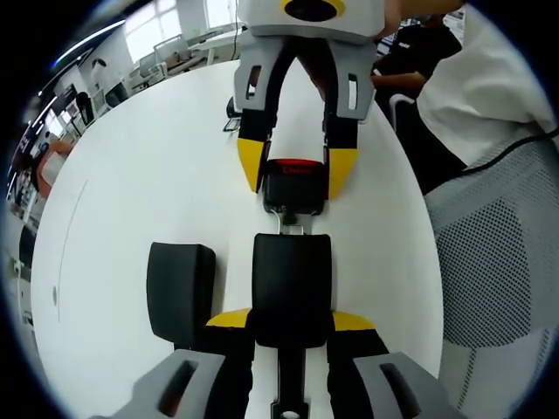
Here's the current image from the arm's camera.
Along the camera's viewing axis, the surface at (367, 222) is 15.3 cm out.
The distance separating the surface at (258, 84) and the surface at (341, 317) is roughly 15.9 cm.
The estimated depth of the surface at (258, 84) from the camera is 10.1 cm.
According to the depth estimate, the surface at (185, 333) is 9.3 cm from the camera.
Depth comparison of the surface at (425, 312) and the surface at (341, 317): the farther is the surface at (425, 312).
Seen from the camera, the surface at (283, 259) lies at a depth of 10.4 cm.
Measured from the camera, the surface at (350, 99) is 10.6 cm away.
